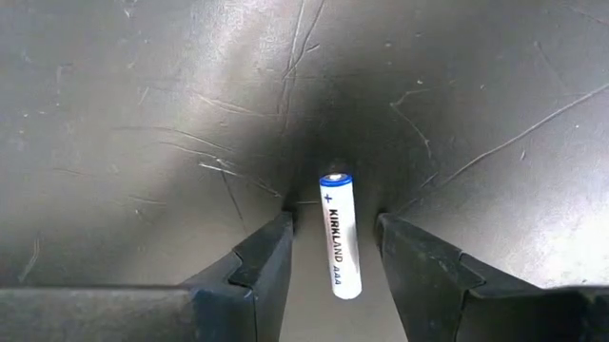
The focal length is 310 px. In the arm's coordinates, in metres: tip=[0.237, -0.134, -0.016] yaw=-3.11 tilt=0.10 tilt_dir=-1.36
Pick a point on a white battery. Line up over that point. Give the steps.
White battery: pixel (337, 181)
Going straight down, the gripper lands at: (335, 228)
Offset right in the image ≈ 0.000 m
Offset up in the image ≈ 0.019 m
Image right, in the arm's axes = (cos(yaw), sin(yaw)) = (cos(-3.11), sin(-3.11)) = (-1.000, -0.032)
Image up, in the arm's axes = (-sin(yaw), cos(yaw)) = (0.032, -1.000)
Move = offset right * image right + offset up * image up = 0.000 * (-1.000, -0.032) + 0.019 * (0.032, -1.000) = (0.001, -0.019) m
Target = tip + move = (0.237, -0.134) + (0.001, -0.019) = (0.238, -0.153) m
Length of the move = sqrt(0.001^2 + (-0.019)^2) = 0.019 m
Lined up before the move (within 0.02 m)? 0.019 < 0.02, so yes
